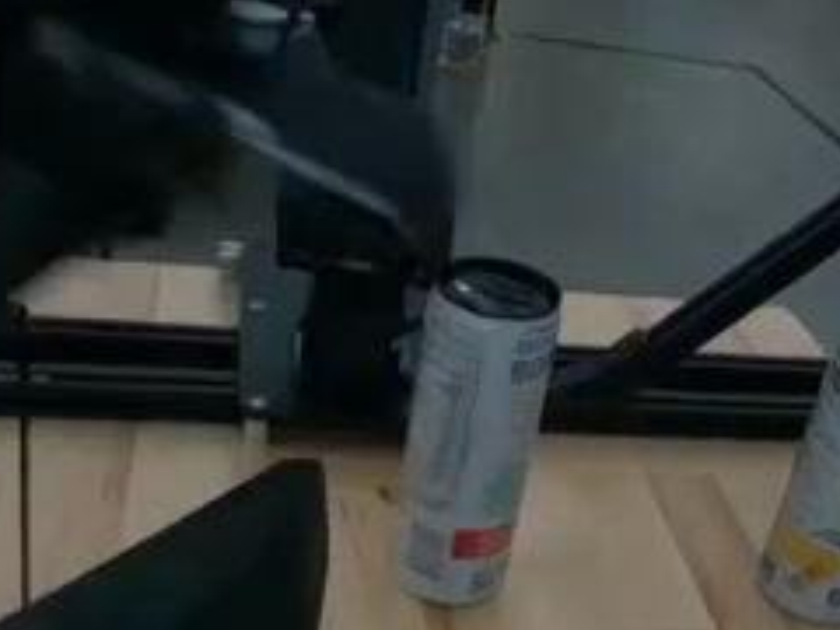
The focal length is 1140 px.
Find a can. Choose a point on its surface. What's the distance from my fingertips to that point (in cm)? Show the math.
Where the fingertips would meet: at (679, 528), depth ≈ 11.0 cm
Can: at (491, 302), depth ≈ 46.8 cm
Forward = object depth − fingertip depth = 46.8 − 11.0 = 35.8 cm
Right of the fingertips ≈ -4.4 cm
Down from the fingertips ≈ -3.0 cm
Straight-line distance = √(forward² + right² + down²) = √(35.8² + (-4.4)² + (-3.0)²) = 36.2 cm
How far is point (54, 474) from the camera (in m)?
0.56
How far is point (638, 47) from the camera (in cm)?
488.1
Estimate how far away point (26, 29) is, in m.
0.23
